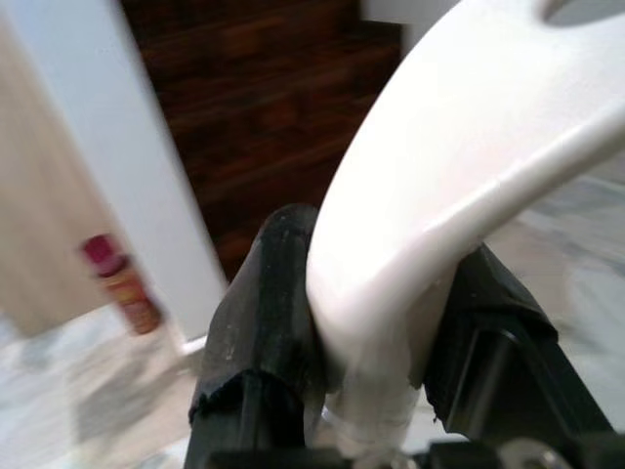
Out of the surface at column 105, row 421 and the surface at column 157, row 184, which one is the farther away? Answer: It would be the surface at column 105, row 421.
What's the depth to the surface at column 90, row 424, in centimeters? Answer: About 91.1 cm.
Kindly provide the distance between the surface at column 157, row 184 and the surface at column 105, row 421. [centimeters] Answer: Roughly 57.7 cm.
distance camera the surface at column 343, row 406
[centimeters] Answer: 7.2 cm, roughly.
Need depth of the surface at column 144, row 436 from the camera. [centimeters] Answer: It's roughly 86.9 cm from the lens.
Compute the depth of the surface at column 94, row 435 in camera coordinates. [centimeters] Answer: It's about 88.9 cm away.
Does the surface at column 183, row 390 lie beyond 40 cm of the camera? Answer: Yes.
How far is the surface at column 144, row 436 away from the surface at column 90, row 424, in centimeters? Answer: Estimated: 15.0 cm.
